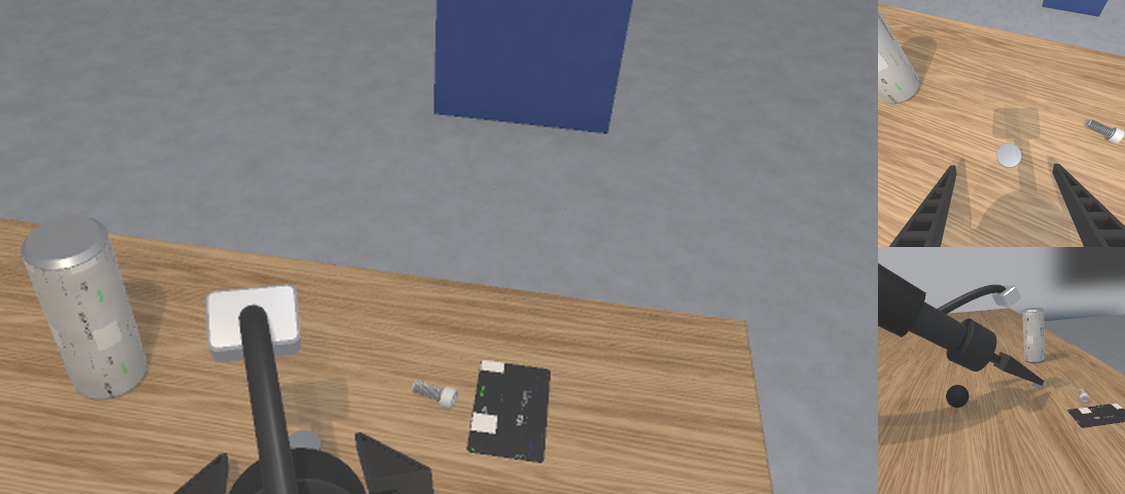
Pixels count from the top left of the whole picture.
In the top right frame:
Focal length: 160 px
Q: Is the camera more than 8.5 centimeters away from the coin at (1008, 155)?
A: Yes.
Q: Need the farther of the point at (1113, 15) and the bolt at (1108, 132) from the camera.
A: The point at (1113, 15).
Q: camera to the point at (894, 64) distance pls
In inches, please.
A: 6.1 inches.
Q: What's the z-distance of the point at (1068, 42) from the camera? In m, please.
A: 1.209 meters.
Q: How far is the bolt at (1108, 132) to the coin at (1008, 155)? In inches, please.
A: 4.0 inches.
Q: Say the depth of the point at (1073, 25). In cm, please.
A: 129.3 centimeters.
